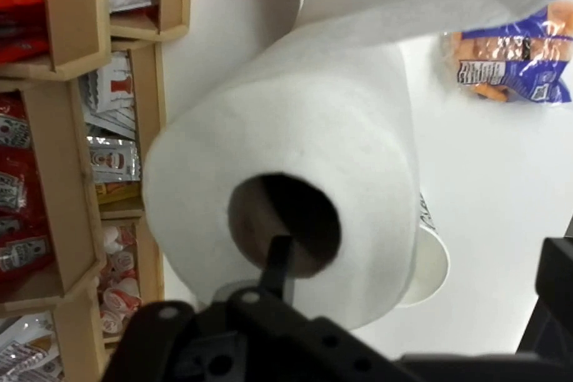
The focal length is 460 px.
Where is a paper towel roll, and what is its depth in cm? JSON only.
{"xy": [284, 159], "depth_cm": 14.5}
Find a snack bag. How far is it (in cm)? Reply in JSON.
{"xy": [509, 59], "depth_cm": 35.6}
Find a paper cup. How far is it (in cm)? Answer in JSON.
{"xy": [432, 256], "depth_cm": 38.6}
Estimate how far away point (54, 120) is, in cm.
29.4
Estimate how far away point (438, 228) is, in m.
0.476
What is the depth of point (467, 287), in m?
0.506
